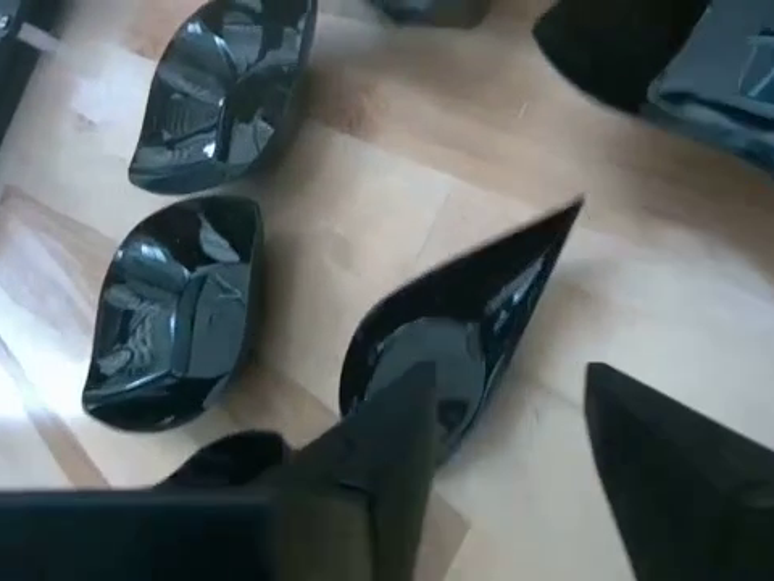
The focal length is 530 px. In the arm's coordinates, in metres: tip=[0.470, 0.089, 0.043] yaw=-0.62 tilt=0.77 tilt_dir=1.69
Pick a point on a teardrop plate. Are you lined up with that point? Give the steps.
Teardrop plate: at (445, 331)
Spot straight below the gripper: (571, 381)
Gap right in the image ≈ -0.024 m
Gap up in the image ≈ 0.013 m
Image right, in the arm's axes = (cos(yaw), sin(yaw)) = (cos(-0.62), sin(-0.62)) = (0.814, -0.581)
Image up, in the arm's axes = (-sin(yaw), cos(yaw)) = (0.581, 0.814)
Move = gap right × image right + gap up × image up = -0.024 × (0.814, -0.581) + 0.013 × (0.581, 0.814) = (-0.012, 0.025) m
Goal = tip + move = (0.470, 0.089) + (-0.012, 0.025) = (0.458, 0.114) m
Distance to move = √((-0.012)² + 0.025²) = 0.028 m
Lined up (within 0.02 m)? 0.028 ≥ 0.02, so no
